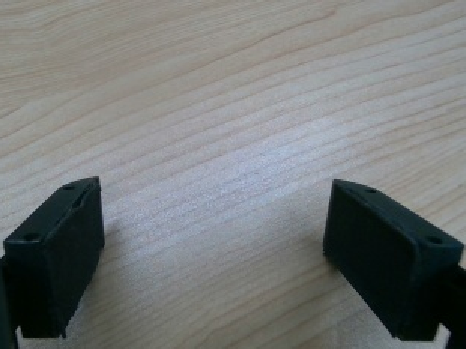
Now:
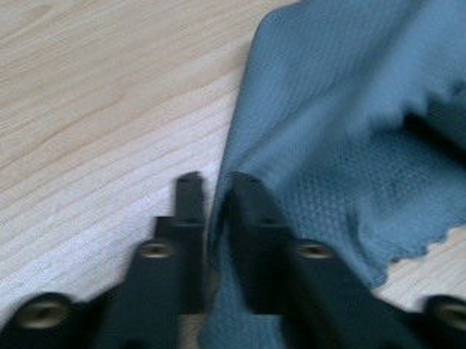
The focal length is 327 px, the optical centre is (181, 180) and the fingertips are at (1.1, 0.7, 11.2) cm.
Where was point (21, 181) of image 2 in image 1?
[246, 69]
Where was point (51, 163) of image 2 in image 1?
[272, 58]
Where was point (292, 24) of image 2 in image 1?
out of view
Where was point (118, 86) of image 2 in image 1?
[327, 3]
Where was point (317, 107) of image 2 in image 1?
out of view
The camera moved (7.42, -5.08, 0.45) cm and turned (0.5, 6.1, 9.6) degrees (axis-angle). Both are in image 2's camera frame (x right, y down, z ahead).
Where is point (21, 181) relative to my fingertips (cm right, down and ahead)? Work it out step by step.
In image 1: (246, 69)
Lens distortion: small
Without the rotation = (246, 69) rotated by (-0.5, -6.1, -9.6) degrees = (192, 67)
Disparity in x = 192 - 21 = 171 px
Pixels from centre = 192 - 181 = 11 px
Depth = (focal length * move right - pixels from centre * move ahead) / disparity = (327 * 7.42 - 11 * 0.45) / 171 = (2426.34 - 4.95) / 171 = 2421.39 / 171 = 14.2 cm
Right of the camera = (x - centre x) * depth / focal length = (21 - 181) * 14.2 / 327 = -6.9 cm
Down from the camera = (y - centre y) * depth / focal length = (181 - 180) * 14.2 / 327 = 0.0 cm
Offset = (right, down, depth) - fingertips = (-6.9, 0.0, 14.2) - (1.1, 0.7, 11.2) = (-8.0, -0.7, 3.0) cm
Between the fingers? no
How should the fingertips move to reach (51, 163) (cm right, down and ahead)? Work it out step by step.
In image 1: (272, 58)
Lens distortion: small
Without the rotation = (272, 58) rotated by (-0.5, -6.1, -9.6) degrees = (215, 53)
Disparity in x = 215 - 51 = 164 px
Pixels from centre = 215 - 181 = 34 px
Depth = (focal length * move right - pixels from centre * move ahead) / disparity = (327 * 7.42 - 34 * 0.45) / 164 = (2426.34 - 15.3) / 164 = 2411.04 / 164 = 14.7 cm
Right of the camera = (x - centre x) * depth / focal length = (51 - 181) * 14.7 / 327 = -5.8 cm
Down from the camera = (y - centre y) * depth / focal length = (163 - 180) * 14.7 / 327 = -0.8 cm
Offset = (right, down, depth) - fingertips = (-5.8, -0.8, 14.7) - (1.1, 0.7, 11.2) = (-6.9, -1.5, 3.5) cm
Between the fingers? no
